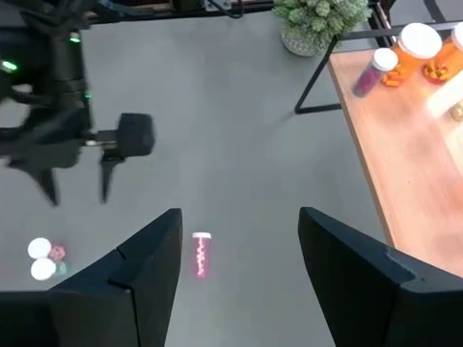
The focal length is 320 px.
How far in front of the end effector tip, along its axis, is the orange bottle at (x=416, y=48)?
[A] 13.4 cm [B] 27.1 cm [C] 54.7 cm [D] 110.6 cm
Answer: B
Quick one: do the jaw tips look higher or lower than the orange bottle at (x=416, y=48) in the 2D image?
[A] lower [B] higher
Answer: A
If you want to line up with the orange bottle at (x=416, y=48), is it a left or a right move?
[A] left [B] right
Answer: B
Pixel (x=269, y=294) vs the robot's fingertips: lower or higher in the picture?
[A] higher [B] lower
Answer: B
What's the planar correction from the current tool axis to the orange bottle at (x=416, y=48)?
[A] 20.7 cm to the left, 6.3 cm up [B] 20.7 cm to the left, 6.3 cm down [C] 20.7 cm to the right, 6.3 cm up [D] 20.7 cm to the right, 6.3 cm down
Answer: C
